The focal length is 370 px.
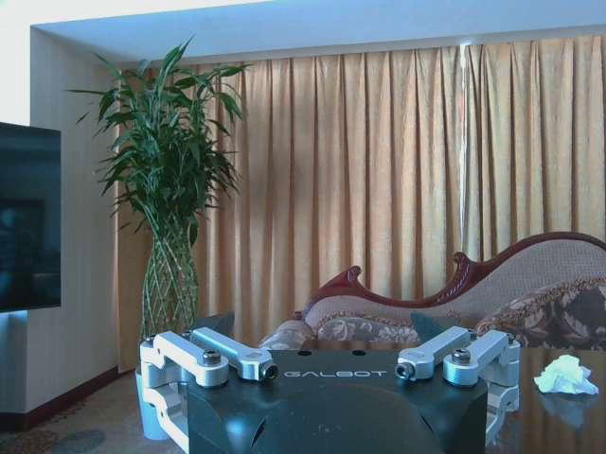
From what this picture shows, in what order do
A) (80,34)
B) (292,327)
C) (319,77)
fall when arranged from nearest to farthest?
(292,327), (80,34), (319,77)

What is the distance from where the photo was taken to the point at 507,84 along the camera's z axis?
2.49 metres

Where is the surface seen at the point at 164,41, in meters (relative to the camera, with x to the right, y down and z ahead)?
(-0.863, -1.180, 2.287)

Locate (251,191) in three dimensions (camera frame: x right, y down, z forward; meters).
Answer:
(-0.383, -0.294, 2.712)

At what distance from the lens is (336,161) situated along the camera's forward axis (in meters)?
2.63

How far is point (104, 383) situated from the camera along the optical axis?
104.46 inches

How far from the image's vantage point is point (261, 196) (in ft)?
8.86

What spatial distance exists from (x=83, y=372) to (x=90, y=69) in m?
2.06

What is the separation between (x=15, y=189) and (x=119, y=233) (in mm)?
984

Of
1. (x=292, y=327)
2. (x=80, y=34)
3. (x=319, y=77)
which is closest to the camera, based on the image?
(x=292, y=327)

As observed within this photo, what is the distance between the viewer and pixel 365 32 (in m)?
2.22

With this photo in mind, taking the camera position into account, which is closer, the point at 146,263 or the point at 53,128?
the point at 53,128

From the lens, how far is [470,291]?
6.434ft

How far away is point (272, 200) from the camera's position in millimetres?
2693

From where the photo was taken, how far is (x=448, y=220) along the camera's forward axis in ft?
8.18

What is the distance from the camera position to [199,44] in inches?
92.68

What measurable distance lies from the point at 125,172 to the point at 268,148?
0.97m

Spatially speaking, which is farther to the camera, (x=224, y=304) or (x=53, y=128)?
(x=224, y=304)

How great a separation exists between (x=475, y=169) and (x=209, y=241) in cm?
192.1

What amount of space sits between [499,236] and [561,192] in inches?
18.98

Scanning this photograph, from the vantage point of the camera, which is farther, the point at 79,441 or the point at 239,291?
the point at 239,291

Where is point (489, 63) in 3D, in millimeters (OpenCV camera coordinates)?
(1253, -1142, 2508)

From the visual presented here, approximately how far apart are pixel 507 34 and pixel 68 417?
3612 mm
